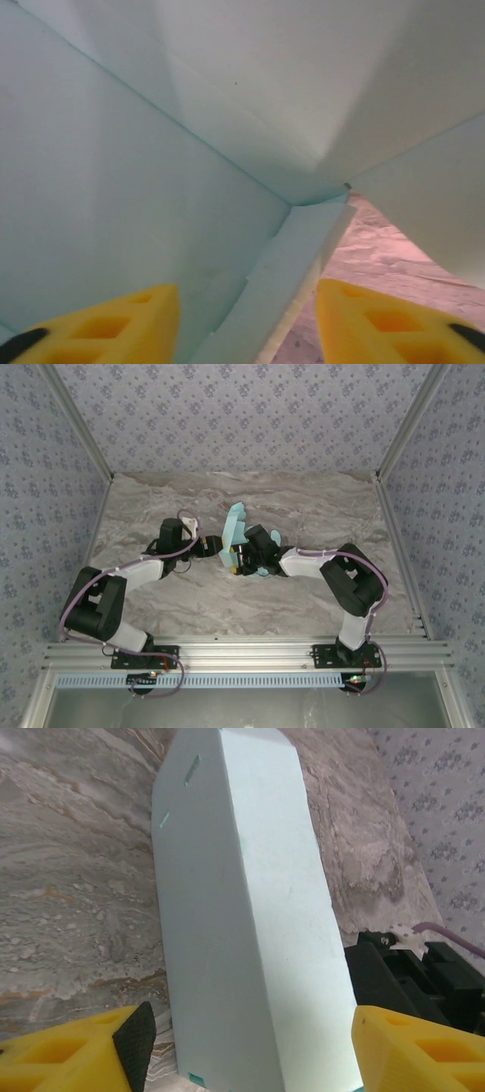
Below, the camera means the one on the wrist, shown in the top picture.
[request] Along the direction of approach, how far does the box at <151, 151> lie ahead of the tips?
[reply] The along-axis distance from the fingertips to the box at <151, 151> works out to 2.0 inches.
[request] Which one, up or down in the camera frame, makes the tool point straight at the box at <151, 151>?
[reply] Going by the hand-eye camera, the hand must shift toward the box at <151, 151> up.
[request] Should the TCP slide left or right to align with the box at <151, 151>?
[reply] In this image, the box at <151, 151> sits on the gripper's left.
